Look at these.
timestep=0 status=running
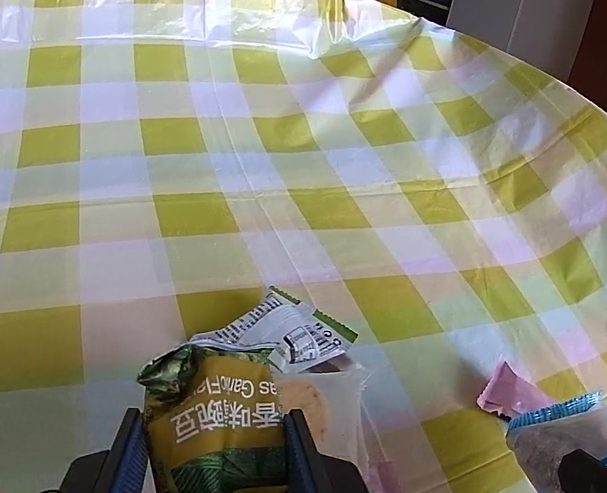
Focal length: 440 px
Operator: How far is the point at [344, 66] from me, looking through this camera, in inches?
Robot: approx. 19.9 in
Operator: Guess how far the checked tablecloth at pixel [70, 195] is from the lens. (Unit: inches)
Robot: approx. 11.8 in
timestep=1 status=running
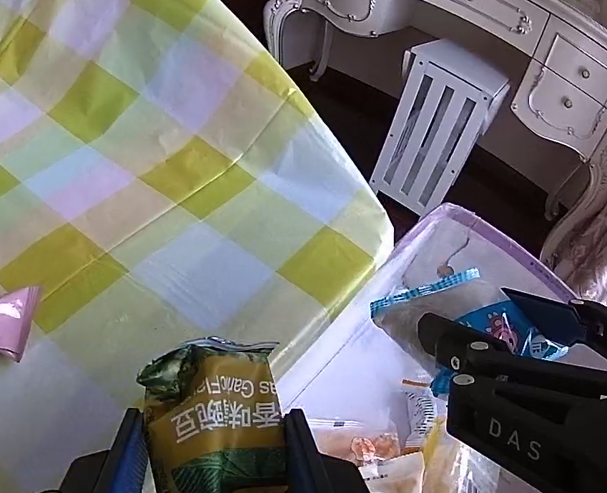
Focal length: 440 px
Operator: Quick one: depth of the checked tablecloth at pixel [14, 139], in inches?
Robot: approx. 10.4 in
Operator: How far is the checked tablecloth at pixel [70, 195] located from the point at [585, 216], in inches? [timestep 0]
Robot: approx. 18.5 in
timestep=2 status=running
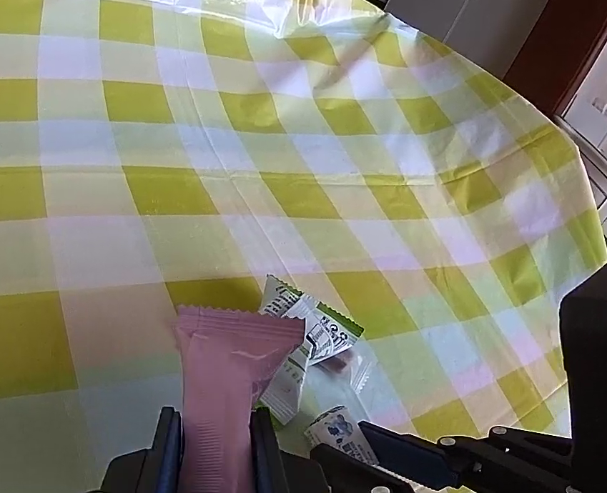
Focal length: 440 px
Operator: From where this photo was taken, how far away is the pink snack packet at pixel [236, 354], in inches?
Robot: approx. 4.6 in
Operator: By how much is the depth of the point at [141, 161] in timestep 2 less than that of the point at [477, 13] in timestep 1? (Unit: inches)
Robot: 29.8 in
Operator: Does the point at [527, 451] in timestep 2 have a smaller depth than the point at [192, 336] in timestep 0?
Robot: yes
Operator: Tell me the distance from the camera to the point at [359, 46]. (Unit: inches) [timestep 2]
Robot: approx. 20.4 in
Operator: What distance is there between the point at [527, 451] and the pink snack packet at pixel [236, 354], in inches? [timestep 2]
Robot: approx. 5.0 in
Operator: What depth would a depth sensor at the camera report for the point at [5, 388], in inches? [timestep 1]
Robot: approx. 6.1 in
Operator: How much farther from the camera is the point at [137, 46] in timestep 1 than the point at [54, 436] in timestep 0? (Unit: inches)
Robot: 5.1 in
